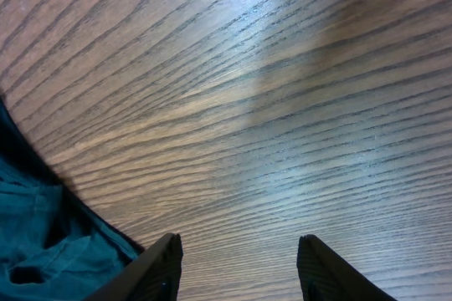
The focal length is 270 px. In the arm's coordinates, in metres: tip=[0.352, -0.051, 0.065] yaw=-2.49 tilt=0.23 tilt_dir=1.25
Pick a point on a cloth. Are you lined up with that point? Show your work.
Cloth: pixel (50, 252)
Going straight down, the gripper lands at: (263, 144)
Gap right in the picture ~ -0.190 m
Gap up in the picture ~ -0.132 m
Picture right, in the arm's axes = (cos(yaw), sin(yaw)) = (cos(-2.49), sin(-2.49)) = (-0.795, -0.606)
Picture up, in the arm's axes = (-sin(yaw), cos(yaw)) = (0.606, -0.795)
Move = gap right * picture right + gap up * picture up = -0.190 * (-0.795, -0.606) + (-0.132) * (0.606, -0.795) = (0.071, 0.220) m
Goal = tip + move = (0.352, -0.051) + (0.071, 0.220) = (0.423, 0.169) m
Length of the move = sqrt(0.071**2 + 0.220**2) = 0.231 m
Lined up (within 0.02 m)? 0.231 >= 0.02, so no
